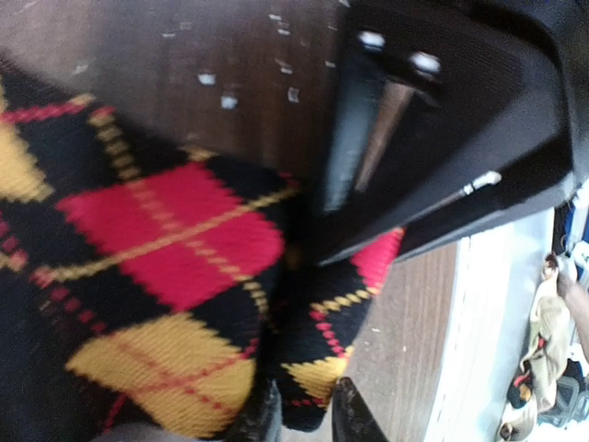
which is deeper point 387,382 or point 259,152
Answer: point 387,382
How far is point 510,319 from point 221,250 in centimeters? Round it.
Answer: approx. 37cm
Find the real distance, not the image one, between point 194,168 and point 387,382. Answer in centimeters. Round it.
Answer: approx. 14cm
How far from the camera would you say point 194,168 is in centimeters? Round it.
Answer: approx. 7cm
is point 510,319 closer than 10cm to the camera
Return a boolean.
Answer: false
